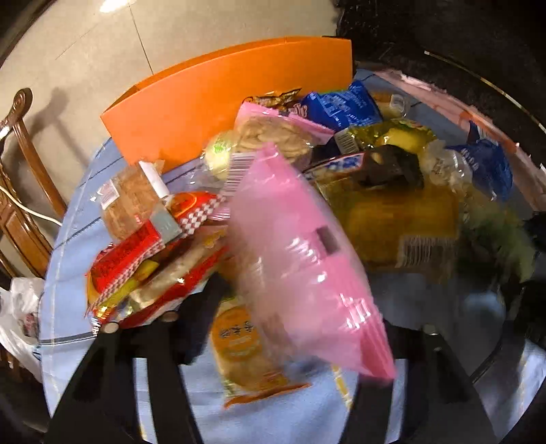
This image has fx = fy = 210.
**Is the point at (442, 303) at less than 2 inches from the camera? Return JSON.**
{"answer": false}

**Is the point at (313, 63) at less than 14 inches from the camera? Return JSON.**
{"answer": true}

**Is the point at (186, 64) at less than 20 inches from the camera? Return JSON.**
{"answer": true}

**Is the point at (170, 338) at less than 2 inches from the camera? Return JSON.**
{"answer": false}

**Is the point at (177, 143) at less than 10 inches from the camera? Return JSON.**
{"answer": true}

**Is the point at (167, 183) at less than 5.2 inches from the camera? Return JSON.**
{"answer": false}

